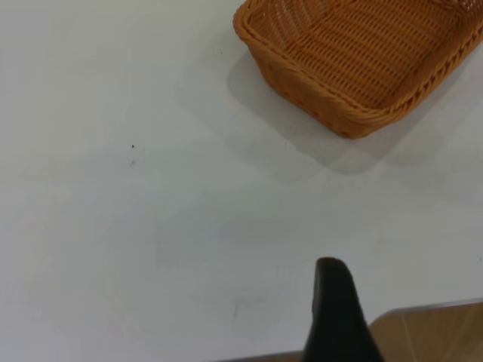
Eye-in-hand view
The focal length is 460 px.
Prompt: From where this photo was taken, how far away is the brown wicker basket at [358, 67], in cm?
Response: about 51.8 cm

